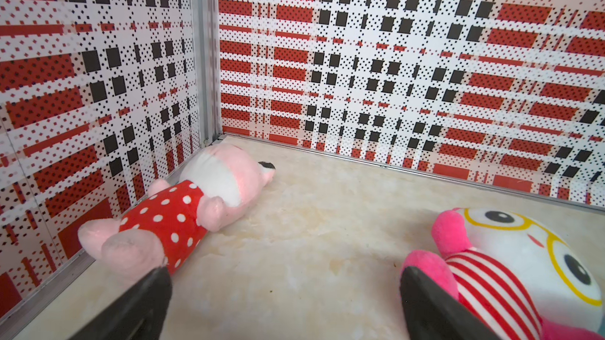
the plush toy at [513, 273] left/right of gripper = Right.
remaining end effector advance to the plush toy at [513, 273] = 2.8 inches.
